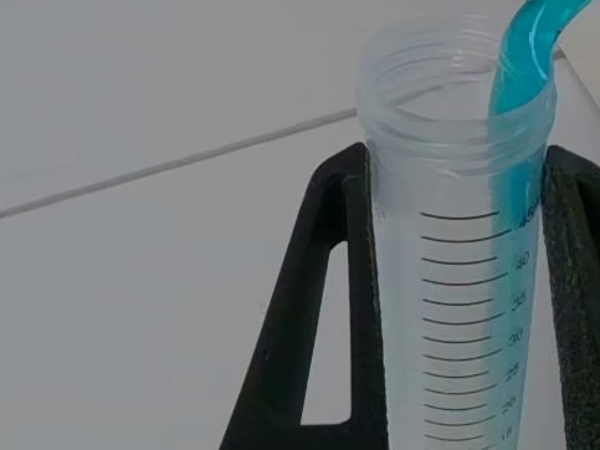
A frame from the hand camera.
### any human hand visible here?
No, no hand in view.

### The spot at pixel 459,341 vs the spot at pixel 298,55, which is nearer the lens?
The spot at pixel 459,341.

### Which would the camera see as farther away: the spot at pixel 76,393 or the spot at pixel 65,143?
The spot at pixel 65,143.

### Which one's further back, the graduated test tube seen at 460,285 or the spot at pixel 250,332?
The spot at pixel 250,332.

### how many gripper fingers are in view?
Two gripper fingers are in view.

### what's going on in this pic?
An open, clear plastic tube with printed graduation marks sits between two black gripper fingers, with a curved translucent blue item going into its mouth and a pale surface behind.

